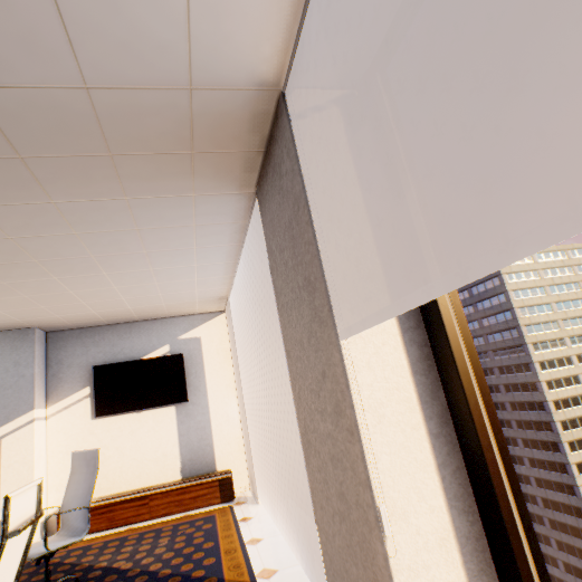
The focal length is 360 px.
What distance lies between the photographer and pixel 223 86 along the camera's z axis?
1864 mm

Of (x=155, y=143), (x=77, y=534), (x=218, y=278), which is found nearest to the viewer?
(x=155, y=143)

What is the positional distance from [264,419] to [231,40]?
472 centimetres

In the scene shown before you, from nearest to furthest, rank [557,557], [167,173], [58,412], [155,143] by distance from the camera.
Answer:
1. [155,143]
2. [167,173]
3. [58,412]
4. [557,557]

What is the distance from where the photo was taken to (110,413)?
546 centimetres

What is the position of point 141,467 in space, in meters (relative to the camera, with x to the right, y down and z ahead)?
(-2.36, 2.77, 5.43)

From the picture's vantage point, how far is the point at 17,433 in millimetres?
4821

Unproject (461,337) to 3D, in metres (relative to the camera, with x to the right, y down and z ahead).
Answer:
(0.74, 0.20, 1.61)

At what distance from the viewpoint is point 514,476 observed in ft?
4.85

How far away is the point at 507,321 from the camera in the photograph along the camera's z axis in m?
72.4

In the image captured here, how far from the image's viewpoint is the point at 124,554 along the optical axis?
12.4 ft

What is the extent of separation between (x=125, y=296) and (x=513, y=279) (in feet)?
269

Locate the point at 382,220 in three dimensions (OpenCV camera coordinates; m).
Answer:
(0.46, -0.36, 1.86)

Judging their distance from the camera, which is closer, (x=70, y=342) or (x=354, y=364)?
(x=354, y=364)

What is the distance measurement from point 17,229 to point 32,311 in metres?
2.39

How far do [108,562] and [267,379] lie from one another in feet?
9.28

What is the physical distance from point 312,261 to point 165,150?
1.23 metres

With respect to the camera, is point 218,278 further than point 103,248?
Yes

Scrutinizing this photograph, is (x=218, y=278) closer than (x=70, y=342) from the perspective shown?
Yes

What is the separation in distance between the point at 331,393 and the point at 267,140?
163cm

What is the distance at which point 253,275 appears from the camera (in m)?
4.88

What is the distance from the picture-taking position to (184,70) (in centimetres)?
173

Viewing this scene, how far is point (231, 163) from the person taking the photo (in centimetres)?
248
